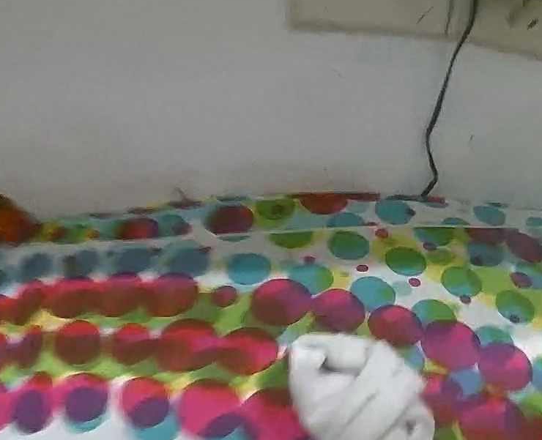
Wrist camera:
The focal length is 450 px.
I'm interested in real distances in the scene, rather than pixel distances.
Work out how far the spot at (x=473, y=270) is from the spot at (x=414, y=400).
Answer:
Roughly 4.9 inches
From where this photo was taken, how far away is the spot at (x=269, y=77)?
Answer:
Roughly 10.0 inches
What distance separates the spot at (x=269, y=77) from the spot at (x=327, y=302)?
Answer:
Roughly 5.2 inches
Give me the range from the camera to the spot at (x=198, y=76).
Answer:
Roughly 10.0 inches
Can you see whether the spot at (x=47, y=413) or the spot at (x=77, y=203) is farther from the camera?
Answer:
The spot at (x=77, y=203)
depth from camera for the spot at (x=414, y=400)
Answer:
Roughly 5.9 inches
please estimate depth for the spot at (x=473, y=270)
Answer:
Roughly 9.7 inches
